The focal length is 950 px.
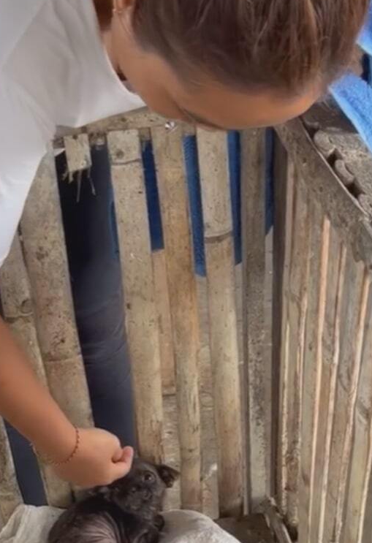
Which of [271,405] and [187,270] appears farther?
[271,405]

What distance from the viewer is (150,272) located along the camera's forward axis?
3.71 feet

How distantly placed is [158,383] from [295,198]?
0.34 m

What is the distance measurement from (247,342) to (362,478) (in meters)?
0.32

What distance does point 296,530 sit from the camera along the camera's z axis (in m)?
1.32

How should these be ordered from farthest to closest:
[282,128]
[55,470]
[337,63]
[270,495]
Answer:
[270,495]
[55,470]
[282,128]
[337,63]

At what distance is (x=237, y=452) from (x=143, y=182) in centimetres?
47

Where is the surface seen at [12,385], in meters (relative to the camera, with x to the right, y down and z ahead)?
(-0.16, 0.10, 0.87)

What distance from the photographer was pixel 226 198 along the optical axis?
1.09m

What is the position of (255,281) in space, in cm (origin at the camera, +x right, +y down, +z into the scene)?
(9, 1, 119)

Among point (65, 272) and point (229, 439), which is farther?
point (229, 439)

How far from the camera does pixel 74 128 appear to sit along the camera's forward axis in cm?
95

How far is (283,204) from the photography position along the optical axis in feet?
3.63

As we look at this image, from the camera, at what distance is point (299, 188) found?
1013 mm

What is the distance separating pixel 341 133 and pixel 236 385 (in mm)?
473

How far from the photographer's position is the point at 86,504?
4.20ft

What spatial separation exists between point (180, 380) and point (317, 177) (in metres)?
0.44

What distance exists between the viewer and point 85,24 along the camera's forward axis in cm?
70

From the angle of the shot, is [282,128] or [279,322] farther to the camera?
[279,322]

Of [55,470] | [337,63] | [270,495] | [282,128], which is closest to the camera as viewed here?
[337,63]

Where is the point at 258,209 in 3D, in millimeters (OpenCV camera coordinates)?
(86, -74, 1128)

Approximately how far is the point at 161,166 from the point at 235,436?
44 centimetres

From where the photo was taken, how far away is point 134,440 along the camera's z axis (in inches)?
52.2
